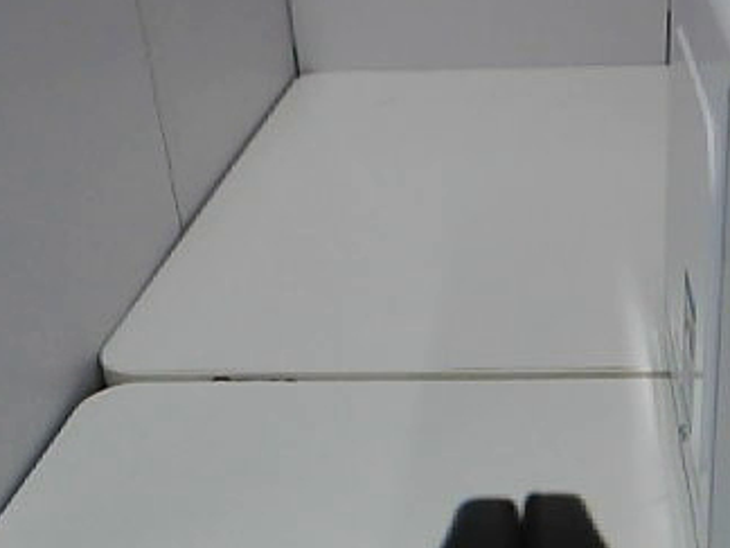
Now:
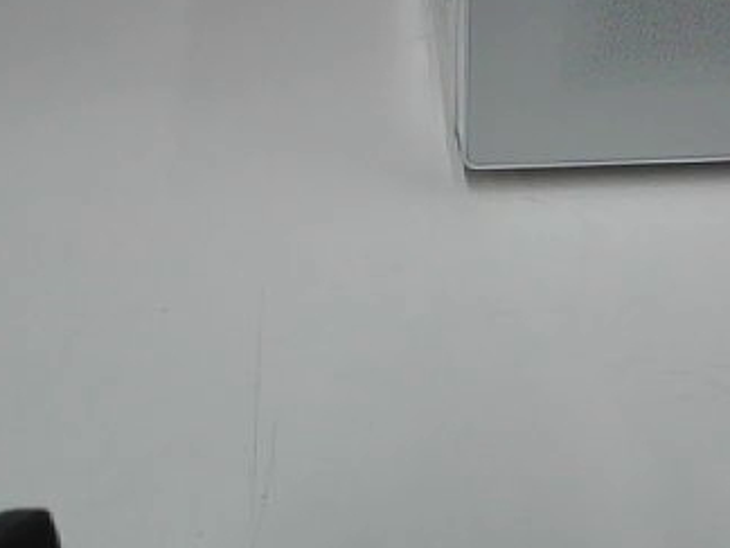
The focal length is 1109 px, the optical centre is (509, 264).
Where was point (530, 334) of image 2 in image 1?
out of view
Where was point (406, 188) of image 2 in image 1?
out of view
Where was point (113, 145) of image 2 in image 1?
out of view
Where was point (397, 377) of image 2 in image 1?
out of view
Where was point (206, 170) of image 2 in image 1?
out of view
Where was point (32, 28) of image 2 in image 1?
[240, 477]
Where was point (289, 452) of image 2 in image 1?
out of view
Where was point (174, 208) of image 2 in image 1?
out of view
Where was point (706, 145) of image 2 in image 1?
out of view
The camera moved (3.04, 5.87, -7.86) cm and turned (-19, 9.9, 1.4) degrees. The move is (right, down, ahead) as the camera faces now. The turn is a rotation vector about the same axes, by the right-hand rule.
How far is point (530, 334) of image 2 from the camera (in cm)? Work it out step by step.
In image 1: out of view, so can't triangulate
Estimated depth ≈ 49.2 cm
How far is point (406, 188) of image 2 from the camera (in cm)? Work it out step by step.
In image 1: out of view, so can't triangulate
Estimated depth ≈ 55.4 cm
